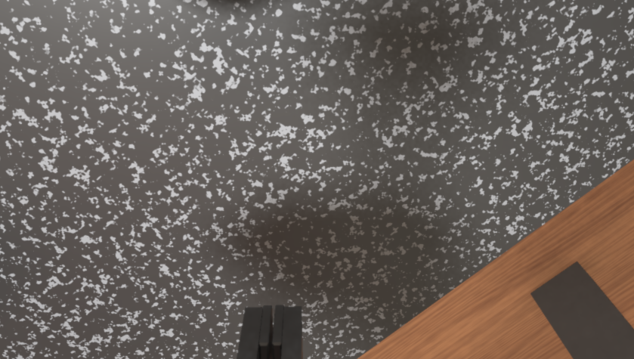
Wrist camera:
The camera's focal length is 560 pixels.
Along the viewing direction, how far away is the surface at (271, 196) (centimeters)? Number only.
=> 30.0
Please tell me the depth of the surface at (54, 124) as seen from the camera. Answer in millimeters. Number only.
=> 266
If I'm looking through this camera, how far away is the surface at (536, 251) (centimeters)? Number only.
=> 149.3
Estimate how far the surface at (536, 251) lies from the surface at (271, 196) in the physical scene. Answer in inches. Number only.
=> 53.2
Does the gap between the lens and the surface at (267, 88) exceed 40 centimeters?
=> Nope.
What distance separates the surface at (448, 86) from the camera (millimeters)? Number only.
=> 280
